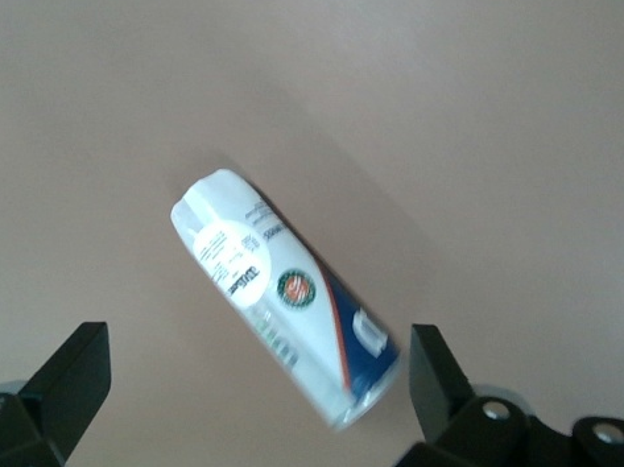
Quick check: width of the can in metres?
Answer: Approx. 0.071 m
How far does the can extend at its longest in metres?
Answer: Approx. 0.210 m
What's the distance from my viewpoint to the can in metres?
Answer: Approx. 0.361 m
